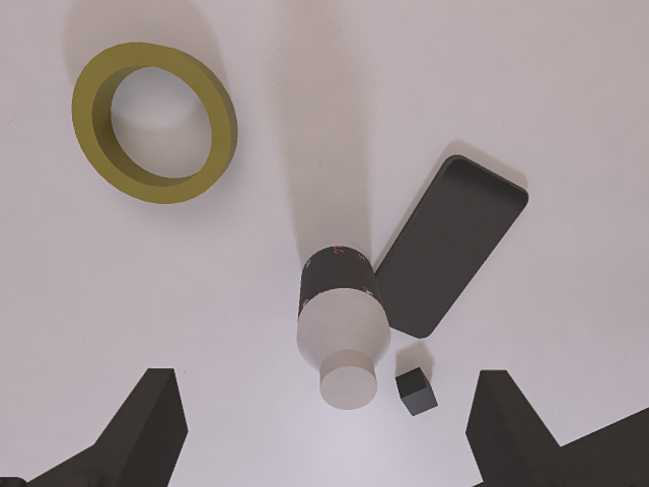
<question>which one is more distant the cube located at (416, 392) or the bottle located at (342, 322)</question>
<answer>The cube</answer>
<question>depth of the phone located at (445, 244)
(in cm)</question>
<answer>Roughly 29.9 cm</answer>
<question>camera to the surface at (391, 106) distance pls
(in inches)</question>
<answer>Roughly 10.4 in</answer>
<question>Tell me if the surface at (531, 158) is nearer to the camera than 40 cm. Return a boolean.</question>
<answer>True</answer>
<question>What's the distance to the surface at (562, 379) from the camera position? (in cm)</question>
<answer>Roughly 37.0 cm</answer>
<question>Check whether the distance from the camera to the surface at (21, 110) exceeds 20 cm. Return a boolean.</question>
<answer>True</answer>
